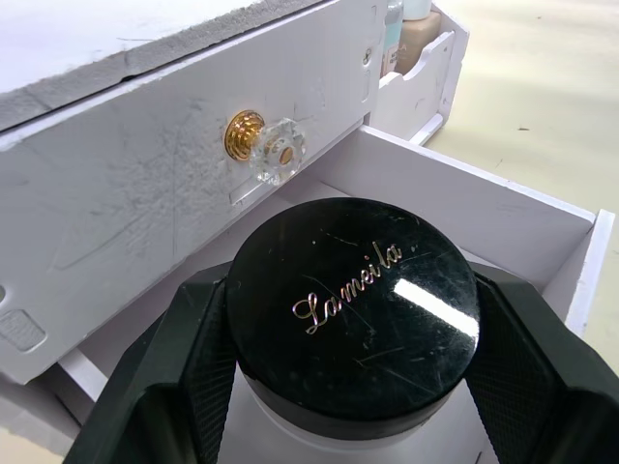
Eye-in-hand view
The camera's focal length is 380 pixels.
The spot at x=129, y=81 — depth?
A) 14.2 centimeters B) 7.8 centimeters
B
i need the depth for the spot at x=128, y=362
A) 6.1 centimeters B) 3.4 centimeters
A
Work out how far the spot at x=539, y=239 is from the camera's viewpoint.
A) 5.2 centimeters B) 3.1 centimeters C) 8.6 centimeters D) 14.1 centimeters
D
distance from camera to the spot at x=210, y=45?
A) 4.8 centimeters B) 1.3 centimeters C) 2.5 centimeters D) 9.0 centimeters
D
